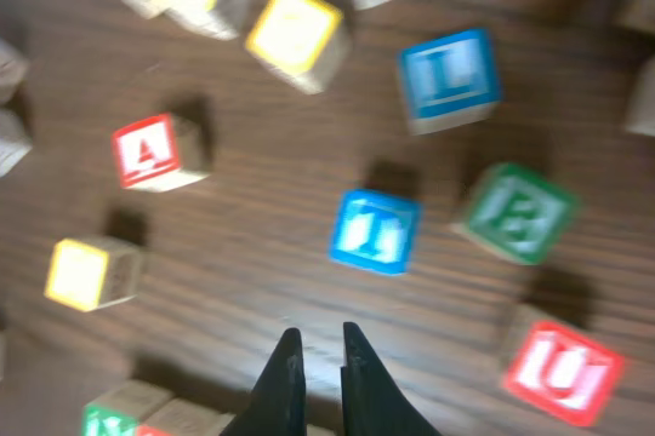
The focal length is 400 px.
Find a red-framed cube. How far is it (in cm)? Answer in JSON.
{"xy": [157, 144], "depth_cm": 18.6}
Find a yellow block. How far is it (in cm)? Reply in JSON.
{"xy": [80, 260], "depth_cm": 19.6}
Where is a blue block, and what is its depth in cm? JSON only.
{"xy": [377, 222], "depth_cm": 16.0}
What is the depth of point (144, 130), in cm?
18.8
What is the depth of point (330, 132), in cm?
19.7
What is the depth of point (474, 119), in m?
0.172
